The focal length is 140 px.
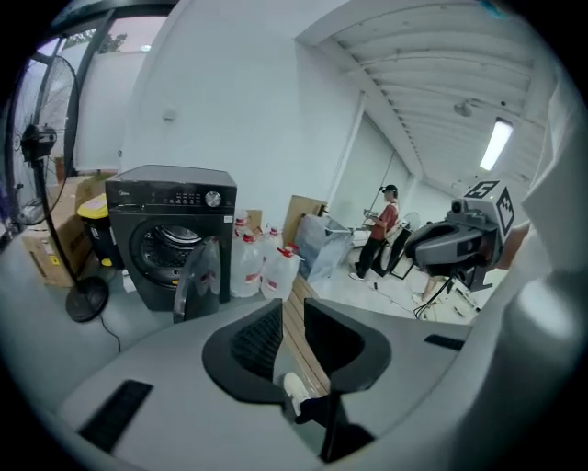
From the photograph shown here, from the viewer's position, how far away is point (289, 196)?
1566mm

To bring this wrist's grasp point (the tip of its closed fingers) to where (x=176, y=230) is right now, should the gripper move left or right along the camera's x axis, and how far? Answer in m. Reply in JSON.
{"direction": "left", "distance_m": 0.611}

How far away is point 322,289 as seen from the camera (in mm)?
1694

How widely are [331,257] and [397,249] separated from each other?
1518 mm

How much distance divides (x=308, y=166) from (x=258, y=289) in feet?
4.532

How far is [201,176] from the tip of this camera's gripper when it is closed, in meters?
0.752

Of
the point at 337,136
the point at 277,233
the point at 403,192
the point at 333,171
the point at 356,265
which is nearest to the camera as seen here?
the point at 277,233

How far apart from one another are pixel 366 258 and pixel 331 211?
37.82 inches

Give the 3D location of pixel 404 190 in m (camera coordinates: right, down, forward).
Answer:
(3.543, -1.385, 3.652)

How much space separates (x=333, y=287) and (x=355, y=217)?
1650 mm

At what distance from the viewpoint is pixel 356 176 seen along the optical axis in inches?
85.88

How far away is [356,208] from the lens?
2634 millimetres

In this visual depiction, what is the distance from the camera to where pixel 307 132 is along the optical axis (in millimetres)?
1278

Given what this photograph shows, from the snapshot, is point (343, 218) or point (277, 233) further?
point (343, 218)

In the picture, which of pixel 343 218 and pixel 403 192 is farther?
pixel 403 192

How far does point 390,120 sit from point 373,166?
0.892 metres

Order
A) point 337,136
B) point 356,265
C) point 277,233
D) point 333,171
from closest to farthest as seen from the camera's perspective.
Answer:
1. point 277,233
2. point 337,136
3. point 333,171
4. point 356,265

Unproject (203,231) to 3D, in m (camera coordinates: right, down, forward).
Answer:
(-0.415, -0.012, 0.571)

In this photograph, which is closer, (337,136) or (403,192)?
(337,136)

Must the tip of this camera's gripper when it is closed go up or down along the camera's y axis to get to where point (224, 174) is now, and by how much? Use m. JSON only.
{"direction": "up", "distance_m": 0.429}

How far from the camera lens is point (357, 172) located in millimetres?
2150

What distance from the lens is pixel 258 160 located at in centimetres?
119.6

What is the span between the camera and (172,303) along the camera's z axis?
609 millimetres

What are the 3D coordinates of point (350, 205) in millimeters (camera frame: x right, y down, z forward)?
(1065, -538, 2483)

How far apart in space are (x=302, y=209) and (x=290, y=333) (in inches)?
53.56

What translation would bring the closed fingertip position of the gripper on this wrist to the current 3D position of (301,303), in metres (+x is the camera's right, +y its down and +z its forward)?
(0.065, 0.601, 1.122)

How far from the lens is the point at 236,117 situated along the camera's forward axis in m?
0.911
